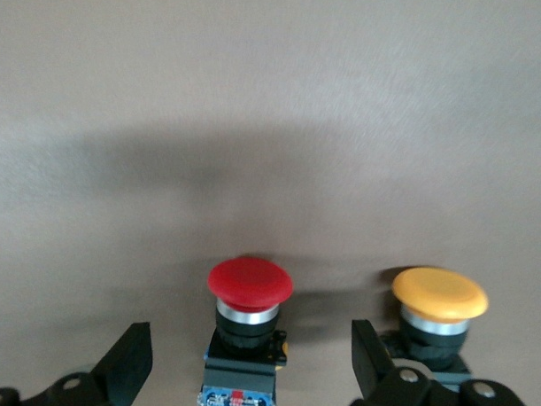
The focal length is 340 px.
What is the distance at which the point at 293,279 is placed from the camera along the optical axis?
179 mm

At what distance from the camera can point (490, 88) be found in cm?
15.6

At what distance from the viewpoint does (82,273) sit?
18.0 centimetres

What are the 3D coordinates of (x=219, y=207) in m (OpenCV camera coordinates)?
(-0.026, 0.002, 0.171)

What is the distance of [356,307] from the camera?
180 millimetres

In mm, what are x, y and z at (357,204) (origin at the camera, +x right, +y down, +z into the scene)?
(43, 1, 169)

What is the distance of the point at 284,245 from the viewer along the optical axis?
175mm

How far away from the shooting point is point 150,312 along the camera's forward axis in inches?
7.26

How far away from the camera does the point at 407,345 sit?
6.34 inches

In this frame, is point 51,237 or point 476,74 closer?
point 476,74

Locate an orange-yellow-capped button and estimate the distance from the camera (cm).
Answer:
[440, 299], 15.1 cm

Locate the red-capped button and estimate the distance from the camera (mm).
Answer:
(250, 295), 151 mm

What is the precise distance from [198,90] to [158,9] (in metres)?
0.039

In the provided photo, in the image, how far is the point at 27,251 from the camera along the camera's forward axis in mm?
178

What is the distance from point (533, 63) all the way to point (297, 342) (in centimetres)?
17.7

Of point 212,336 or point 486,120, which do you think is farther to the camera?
point 212,336

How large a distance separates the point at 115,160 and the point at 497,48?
18.5cm

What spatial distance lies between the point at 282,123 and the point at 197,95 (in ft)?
0.137
